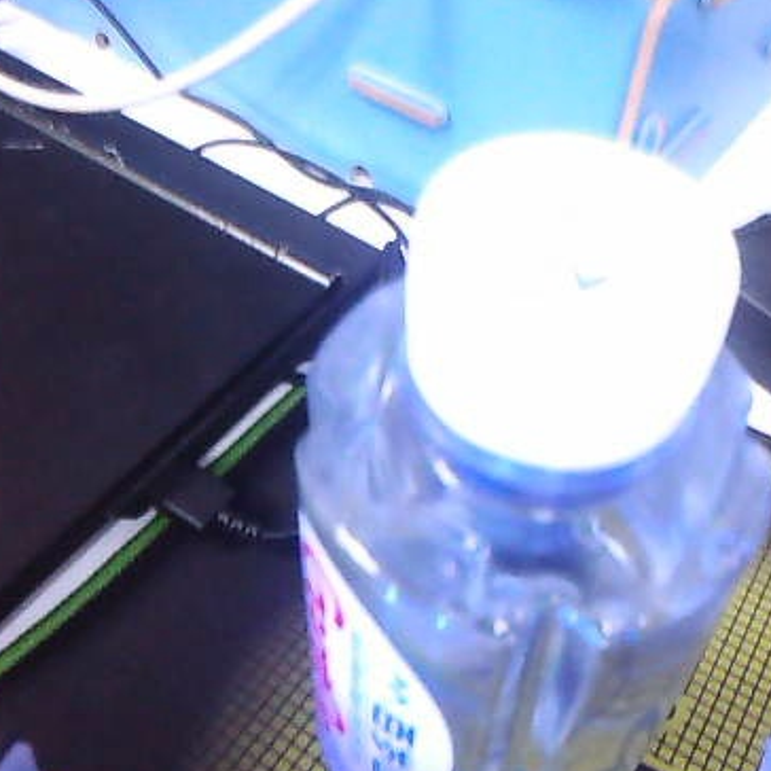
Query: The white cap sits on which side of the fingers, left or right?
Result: Right
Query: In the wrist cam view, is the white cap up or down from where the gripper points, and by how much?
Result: Up by 4.2 cm
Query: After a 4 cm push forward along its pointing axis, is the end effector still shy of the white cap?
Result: No
